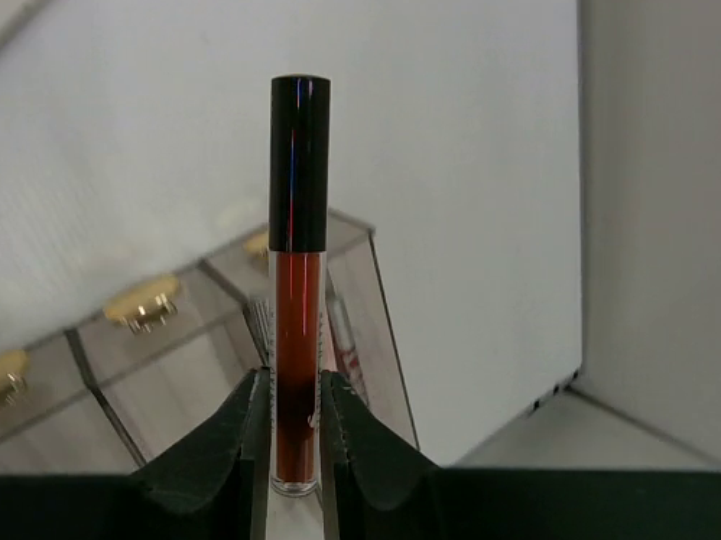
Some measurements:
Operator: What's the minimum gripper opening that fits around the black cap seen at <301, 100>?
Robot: 0.5 in
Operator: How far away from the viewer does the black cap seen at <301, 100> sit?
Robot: 4.6 in
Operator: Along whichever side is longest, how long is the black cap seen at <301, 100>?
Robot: 1.4 in
